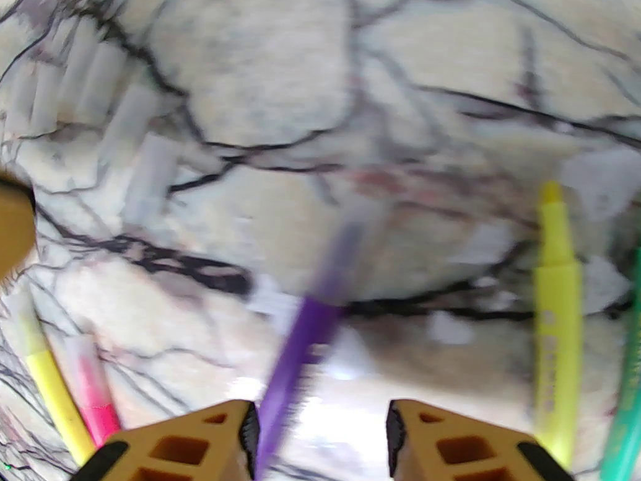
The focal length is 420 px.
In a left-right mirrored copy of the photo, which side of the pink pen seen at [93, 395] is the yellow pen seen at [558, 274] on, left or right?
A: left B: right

A

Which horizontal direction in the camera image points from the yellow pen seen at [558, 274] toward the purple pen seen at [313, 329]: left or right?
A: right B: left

B

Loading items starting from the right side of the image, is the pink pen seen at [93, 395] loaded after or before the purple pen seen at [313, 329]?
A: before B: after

B

